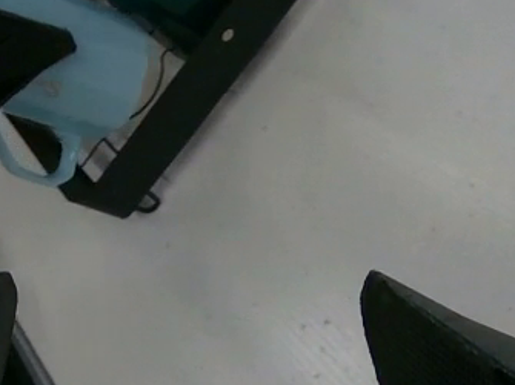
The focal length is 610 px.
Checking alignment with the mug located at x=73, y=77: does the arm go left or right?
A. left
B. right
A.
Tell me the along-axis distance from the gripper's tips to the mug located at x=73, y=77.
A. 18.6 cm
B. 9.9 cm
A.
